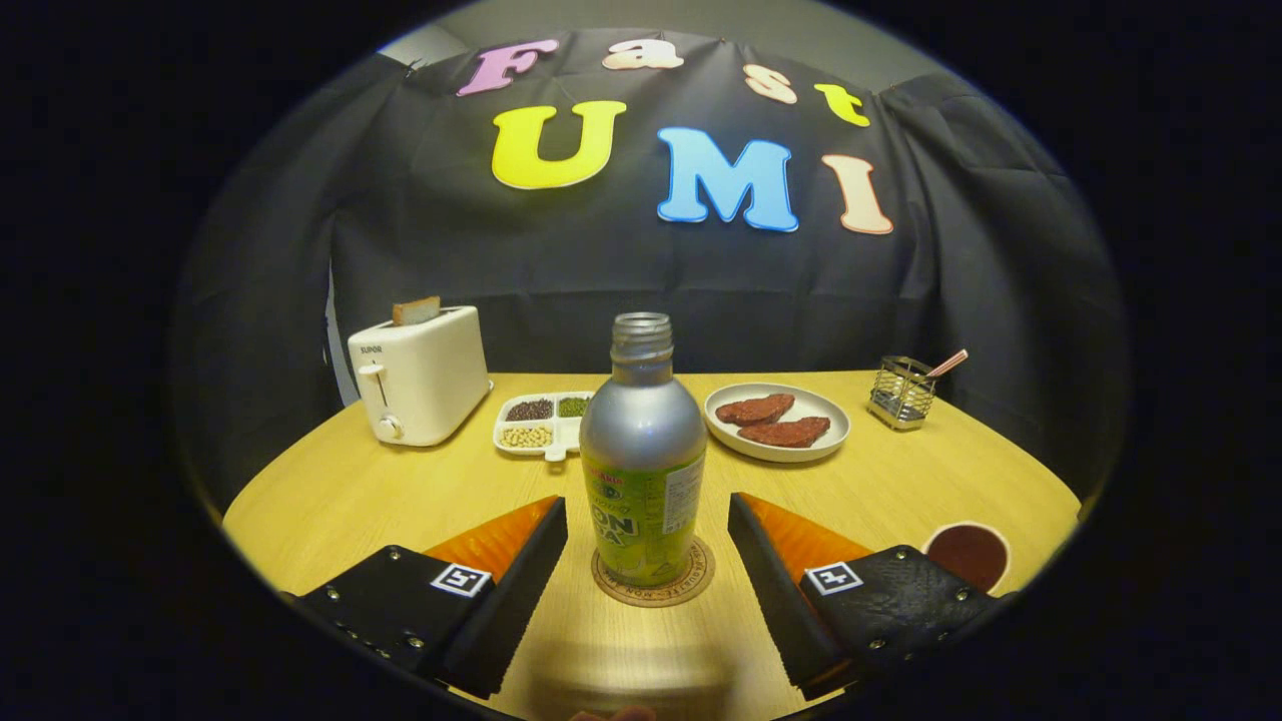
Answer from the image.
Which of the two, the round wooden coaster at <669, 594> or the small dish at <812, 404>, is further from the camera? the small dish
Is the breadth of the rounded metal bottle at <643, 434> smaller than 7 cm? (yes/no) yes
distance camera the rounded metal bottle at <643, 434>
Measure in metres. 0.125 m
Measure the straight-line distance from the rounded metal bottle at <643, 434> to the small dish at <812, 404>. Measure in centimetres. 37.5 cm
